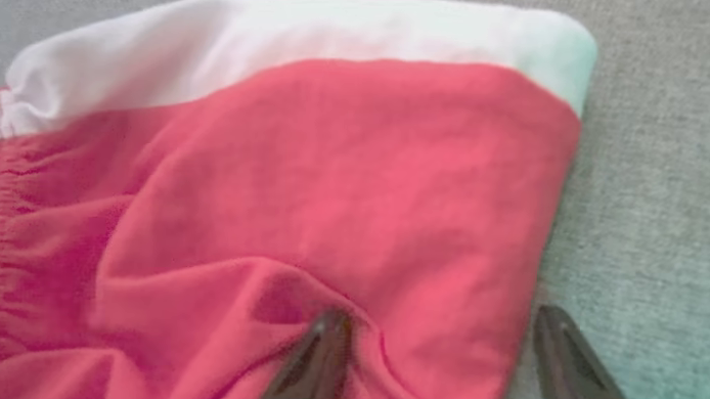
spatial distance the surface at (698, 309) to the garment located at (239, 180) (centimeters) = 9.3
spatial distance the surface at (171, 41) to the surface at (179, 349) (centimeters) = 7.3
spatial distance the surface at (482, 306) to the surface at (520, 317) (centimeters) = 1.0
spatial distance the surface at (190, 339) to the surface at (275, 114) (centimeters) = 4.9
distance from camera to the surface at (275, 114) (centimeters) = 11.1
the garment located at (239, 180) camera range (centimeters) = 11.0
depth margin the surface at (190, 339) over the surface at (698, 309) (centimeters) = 2.1
